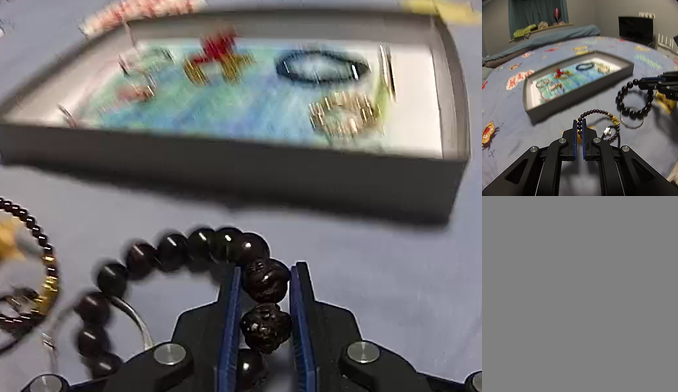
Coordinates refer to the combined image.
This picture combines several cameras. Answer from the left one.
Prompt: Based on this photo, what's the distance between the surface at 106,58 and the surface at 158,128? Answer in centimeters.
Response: approx 15.2 cm

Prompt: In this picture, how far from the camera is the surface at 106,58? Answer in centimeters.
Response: Looks like 35.1 cm.

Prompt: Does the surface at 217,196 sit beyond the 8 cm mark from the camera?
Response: yes

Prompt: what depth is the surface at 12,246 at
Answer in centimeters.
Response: 19.3 cm from the camera.

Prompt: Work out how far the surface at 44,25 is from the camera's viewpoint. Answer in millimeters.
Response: That's 491 mm.

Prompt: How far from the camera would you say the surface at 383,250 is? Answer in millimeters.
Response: Roughly 155 mm from the viewpoint.

